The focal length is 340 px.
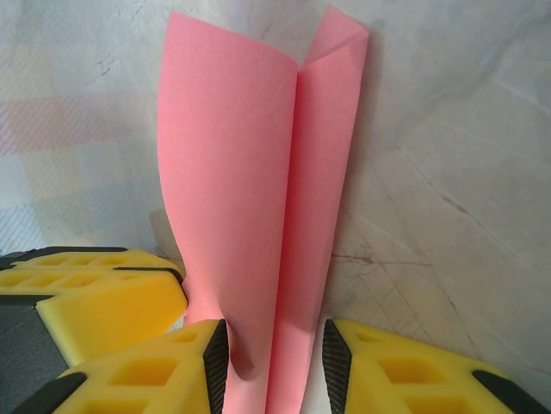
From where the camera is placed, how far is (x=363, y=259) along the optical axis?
7.9 centimetres

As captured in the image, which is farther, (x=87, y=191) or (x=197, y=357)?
(x=87, y=191)

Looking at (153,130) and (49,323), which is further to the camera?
(153,130)

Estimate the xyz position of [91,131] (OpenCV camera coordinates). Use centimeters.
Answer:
(-8.7, -3.7, 16.2)

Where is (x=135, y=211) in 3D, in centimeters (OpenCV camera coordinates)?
(-6.2, 0.2, 15.5)

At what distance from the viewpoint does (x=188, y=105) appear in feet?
0.241

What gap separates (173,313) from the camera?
4.41 inches

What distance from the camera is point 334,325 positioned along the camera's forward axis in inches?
3.31

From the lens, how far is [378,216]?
73 mm

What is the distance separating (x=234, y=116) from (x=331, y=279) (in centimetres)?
4.7

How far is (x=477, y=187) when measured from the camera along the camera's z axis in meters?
0.058

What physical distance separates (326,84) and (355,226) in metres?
0.032

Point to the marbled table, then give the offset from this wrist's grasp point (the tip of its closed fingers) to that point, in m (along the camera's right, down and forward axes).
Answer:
(448, 172), offset (0.031, -0.041, -0.032)

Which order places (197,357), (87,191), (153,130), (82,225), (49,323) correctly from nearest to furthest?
(197,357) → (49,323) → (153,130) → (87,191) → (82,225)

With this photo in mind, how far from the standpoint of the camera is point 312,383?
0.104 meters

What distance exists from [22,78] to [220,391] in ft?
0.753

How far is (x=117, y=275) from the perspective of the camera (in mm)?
112
